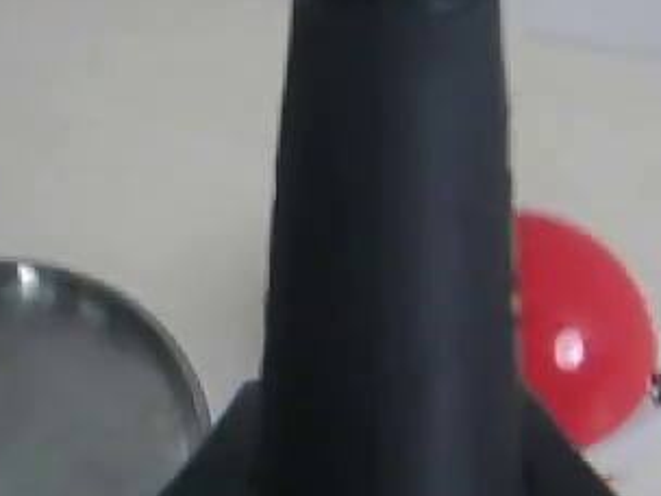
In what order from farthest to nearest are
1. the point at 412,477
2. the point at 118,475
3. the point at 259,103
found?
the point at 259,103
the point at 118,475
the point at 412,477

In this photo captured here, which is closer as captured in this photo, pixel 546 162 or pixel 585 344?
pixel 585 344

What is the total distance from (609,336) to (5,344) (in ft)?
0.82

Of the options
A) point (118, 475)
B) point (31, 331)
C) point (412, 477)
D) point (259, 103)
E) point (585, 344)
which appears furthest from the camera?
point (259, 103)

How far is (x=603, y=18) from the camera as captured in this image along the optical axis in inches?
19.99

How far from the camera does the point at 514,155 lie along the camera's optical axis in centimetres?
48.4

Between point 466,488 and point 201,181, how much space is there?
0.44 metres

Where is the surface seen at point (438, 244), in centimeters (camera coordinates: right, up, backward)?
(0.8, 0.0, -8.1)

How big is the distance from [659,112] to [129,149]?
0.26 meters

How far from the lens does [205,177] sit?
0.51m

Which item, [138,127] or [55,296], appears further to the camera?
[138,127]

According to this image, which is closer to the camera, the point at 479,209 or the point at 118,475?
the point at 479,209

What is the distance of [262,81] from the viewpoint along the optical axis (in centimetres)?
55.2

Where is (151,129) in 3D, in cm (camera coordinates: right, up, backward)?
(-9.0, 6.0, -54.0)

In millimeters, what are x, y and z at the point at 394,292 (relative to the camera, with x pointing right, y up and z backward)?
(5, -3, -79)

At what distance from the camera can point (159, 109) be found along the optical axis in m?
0.55

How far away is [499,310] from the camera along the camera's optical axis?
0.275 feet

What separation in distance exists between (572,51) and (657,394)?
22.7 cm

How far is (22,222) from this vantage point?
1.669 feet

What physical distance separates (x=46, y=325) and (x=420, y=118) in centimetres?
39.3

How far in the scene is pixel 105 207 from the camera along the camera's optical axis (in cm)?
50.6

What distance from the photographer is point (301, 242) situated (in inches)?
3.28

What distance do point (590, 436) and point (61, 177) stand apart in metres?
0.30
